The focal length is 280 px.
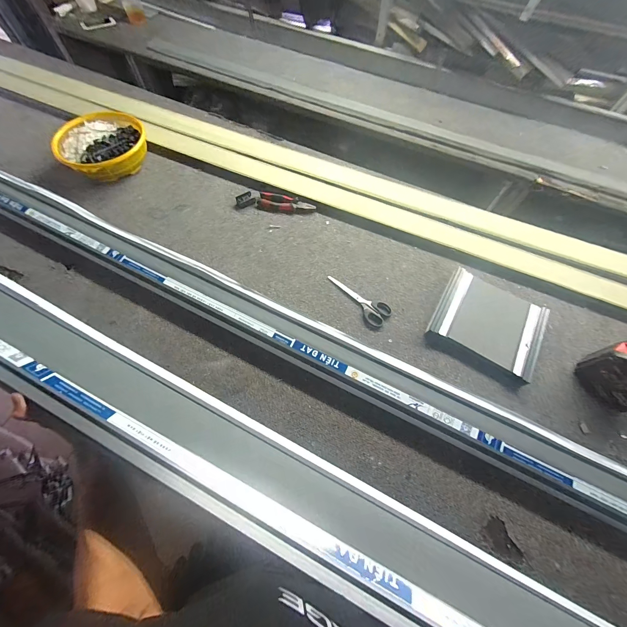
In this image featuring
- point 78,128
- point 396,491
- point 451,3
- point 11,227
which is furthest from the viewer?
point 451,3

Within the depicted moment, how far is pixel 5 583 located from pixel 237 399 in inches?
39.06

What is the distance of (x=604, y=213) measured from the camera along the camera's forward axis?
1088 millimetres

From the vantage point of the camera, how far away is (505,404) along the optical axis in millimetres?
568

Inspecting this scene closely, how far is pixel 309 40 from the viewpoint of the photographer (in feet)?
4.527

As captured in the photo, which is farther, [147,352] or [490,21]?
[490,21]

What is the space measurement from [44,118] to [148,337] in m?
1.089

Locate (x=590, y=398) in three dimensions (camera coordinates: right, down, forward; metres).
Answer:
(0.588, 0.181, 0.588)

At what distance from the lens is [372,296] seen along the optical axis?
67.8 cm

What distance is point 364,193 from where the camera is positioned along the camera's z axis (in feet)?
2.664

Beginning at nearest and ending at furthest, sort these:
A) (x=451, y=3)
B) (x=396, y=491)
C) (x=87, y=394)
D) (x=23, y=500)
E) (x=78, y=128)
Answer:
(x=87, y=394)
(x=396, y=491)
(x=78, y=128)
(x=451, y=3)
(x=23, y=500)

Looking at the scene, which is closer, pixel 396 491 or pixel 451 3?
pixel 396 491

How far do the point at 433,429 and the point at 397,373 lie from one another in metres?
0.118

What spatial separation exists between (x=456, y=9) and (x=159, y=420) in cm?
161.4

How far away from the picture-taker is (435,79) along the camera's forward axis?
123.7 cm

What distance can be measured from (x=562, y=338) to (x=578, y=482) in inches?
11.83

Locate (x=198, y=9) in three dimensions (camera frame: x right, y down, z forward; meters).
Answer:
(-0.597, -1.575, 1.435)

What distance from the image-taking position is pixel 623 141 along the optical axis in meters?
1.095

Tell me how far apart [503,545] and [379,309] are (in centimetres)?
47.1

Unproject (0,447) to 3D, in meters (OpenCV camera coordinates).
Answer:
(-1.652, 0.706, 1.461)

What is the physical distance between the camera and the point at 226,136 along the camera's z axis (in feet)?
2.773

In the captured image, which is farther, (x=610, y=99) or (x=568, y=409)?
(x=610, y=99)

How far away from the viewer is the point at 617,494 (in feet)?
1.565
